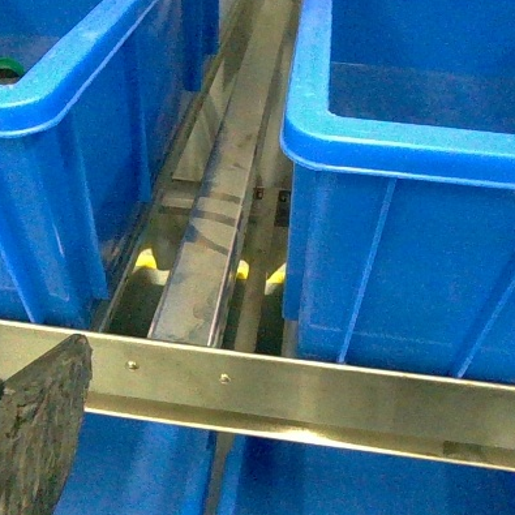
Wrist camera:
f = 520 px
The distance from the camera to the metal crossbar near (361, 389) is 27.2 centimetres.
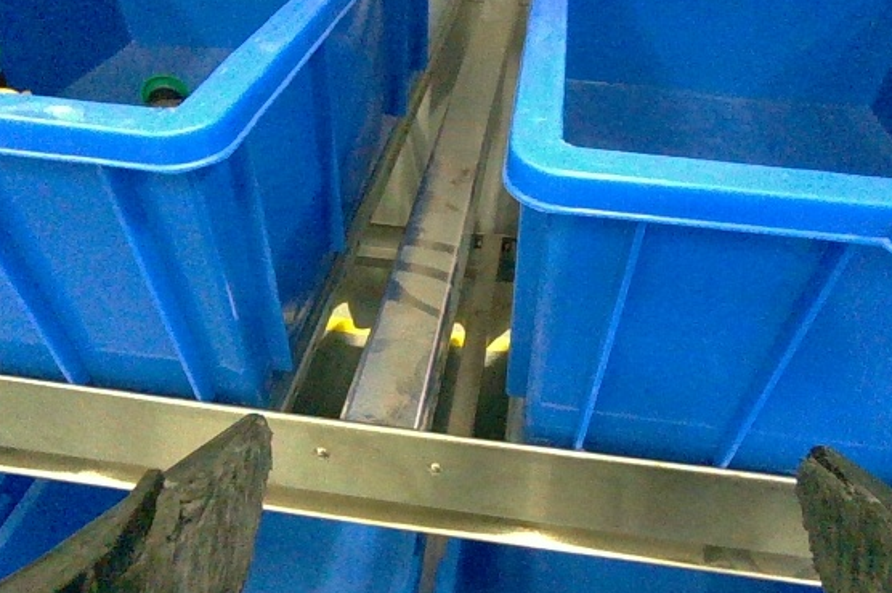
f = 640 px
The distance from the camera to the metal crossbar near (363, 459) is 28.5 centimetres.
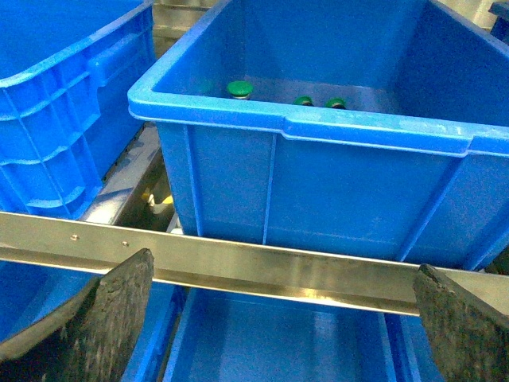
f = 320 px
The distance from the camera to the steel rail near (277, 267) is 29.9 centimetres.
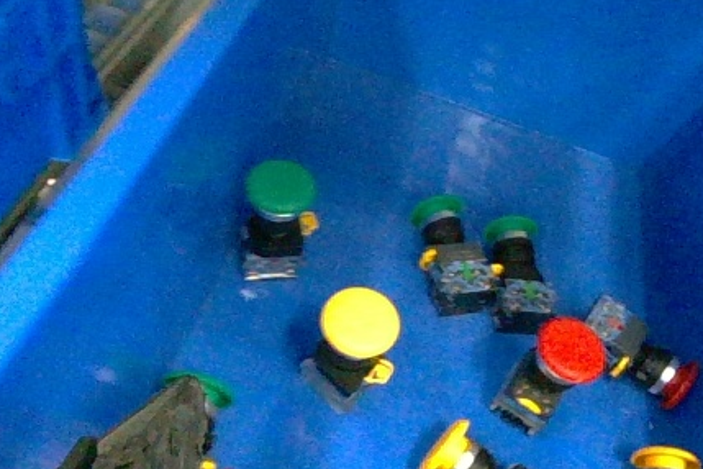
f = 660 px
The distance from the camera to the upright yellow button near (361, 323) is 32.3 centimetres.
